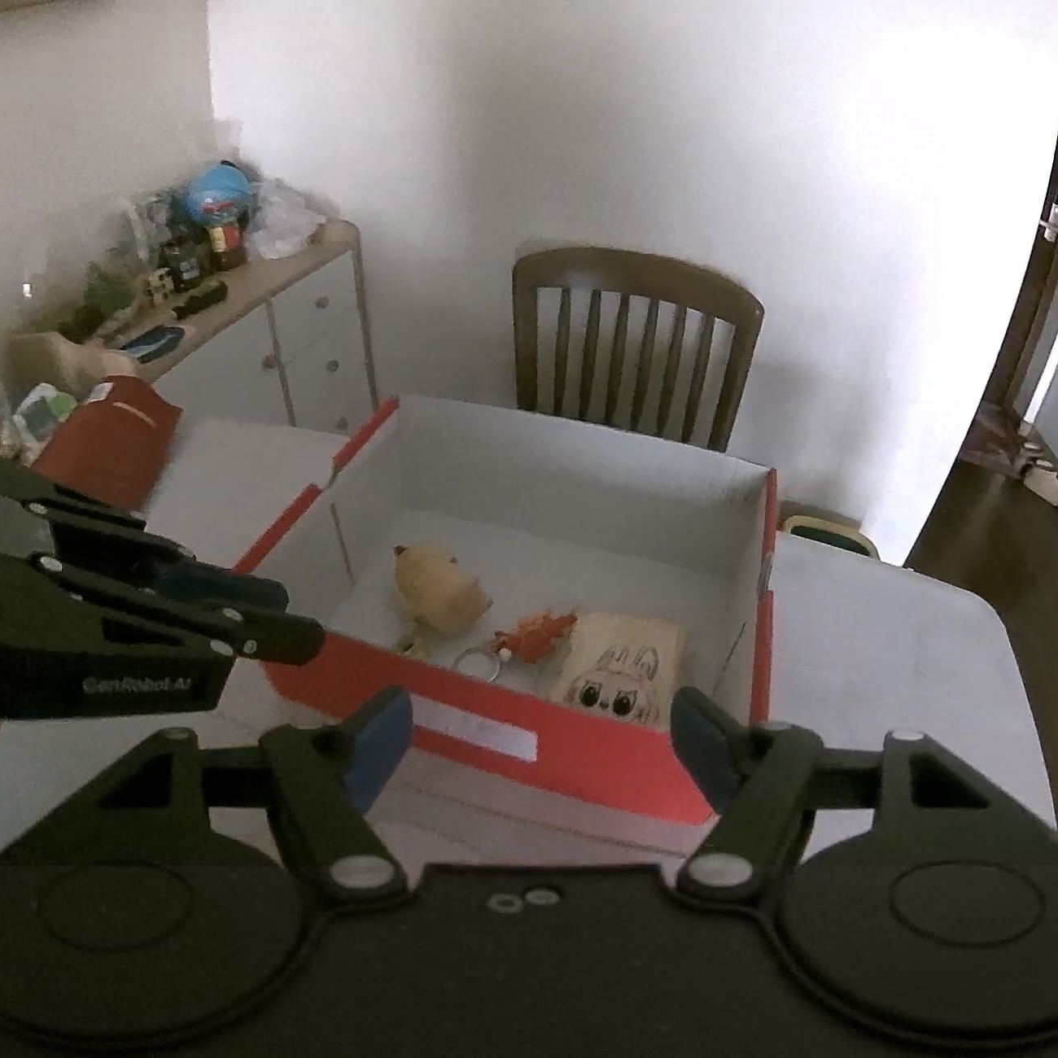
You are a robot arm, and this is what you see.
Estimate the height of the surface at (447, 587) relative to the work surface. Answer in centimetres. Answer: 4.7 centimetres
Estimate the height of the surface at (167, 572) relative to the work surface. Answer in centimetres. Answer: 19.1 centimetres
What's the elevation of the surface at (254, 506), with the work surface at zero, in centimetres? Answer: 0.0 centimetres
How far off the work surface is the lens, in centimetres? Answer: 32.6 centimetres
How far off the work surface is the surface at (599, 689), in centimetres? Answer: 5.6 centimetres
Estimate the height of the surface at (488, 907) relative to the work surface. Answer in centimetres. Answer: 26.5 centimetres
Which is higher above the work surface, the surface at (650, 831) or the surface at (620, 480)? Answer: the surface at (620, 480)
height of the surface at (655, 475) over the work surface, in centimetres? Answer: 8.1 centimetres
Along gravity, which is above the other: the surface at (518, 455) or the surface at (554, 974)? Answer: the surface at (554, 974)
